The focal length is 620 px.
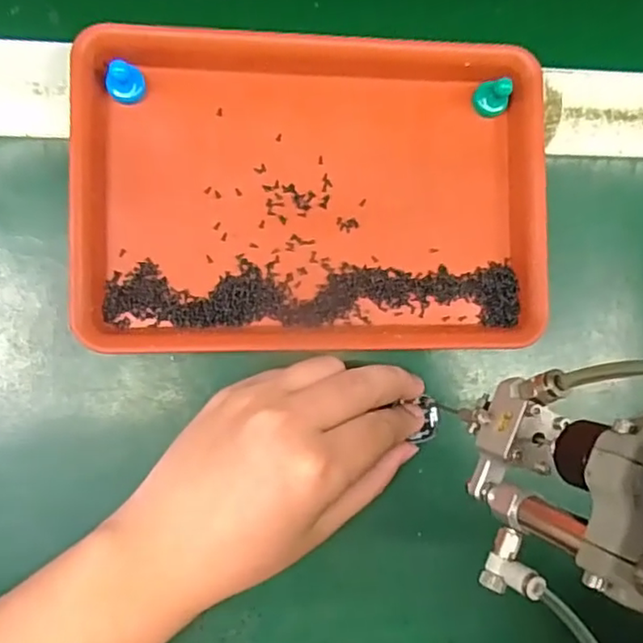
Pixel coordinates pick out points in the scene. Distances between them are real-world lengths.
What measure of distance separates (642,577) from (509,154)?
0.236 meters

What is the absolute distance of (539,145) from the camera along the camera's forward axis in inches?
12.79

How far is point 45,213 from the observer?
30.8 cm

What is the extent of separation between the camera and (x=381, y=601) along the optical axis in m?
0.327

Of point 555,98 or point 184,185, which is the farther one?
point 555,98

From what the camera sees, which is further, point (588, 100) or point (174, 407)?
point (588, 100)

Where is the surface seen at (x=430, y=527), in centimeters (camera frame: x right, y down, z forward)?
(5.7, 10.8, 32.8)

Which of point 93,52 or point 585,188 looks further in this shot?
point 585,188

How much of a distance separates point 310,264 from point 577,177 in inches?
6.26

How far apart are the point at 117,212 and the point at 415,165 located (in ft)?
0.512

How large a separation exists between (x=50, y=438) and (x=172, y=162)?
0.150 meters

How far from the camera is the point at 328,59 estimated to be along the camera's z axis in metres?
0.324

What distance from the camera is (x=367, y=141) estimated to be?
32.9cm

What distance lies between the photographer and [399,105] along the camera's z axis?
329 millimetres

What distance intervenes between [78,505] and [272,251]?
0.518 ft

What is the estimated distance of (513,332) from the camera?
1.048 ft

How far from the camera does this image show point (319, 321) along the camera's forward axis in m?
0.322

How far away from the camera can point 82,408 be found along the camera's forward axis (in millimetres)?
307

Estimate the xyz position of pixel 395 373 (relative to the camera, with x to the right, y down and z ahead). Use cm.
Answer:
(3.6, 2.5, 30.0)

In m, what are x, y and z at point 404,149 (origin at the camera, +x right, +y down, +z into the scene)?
(0.044, -0.092, 0.331)

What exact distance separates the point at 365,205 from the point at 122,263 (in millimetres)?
129
